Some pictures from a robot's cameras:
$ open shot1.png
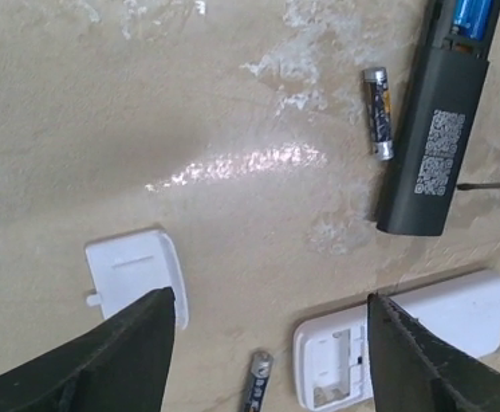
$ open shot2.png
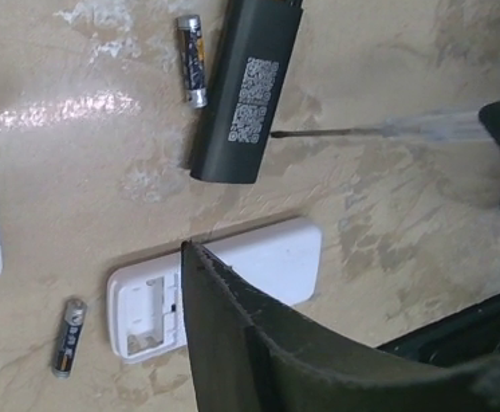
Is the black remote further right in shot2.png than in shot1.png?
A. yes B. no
B. no
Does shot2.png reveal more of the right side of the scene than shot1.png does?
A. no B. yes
B. yes
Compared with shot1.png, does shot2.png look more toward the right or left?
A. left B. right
B. right
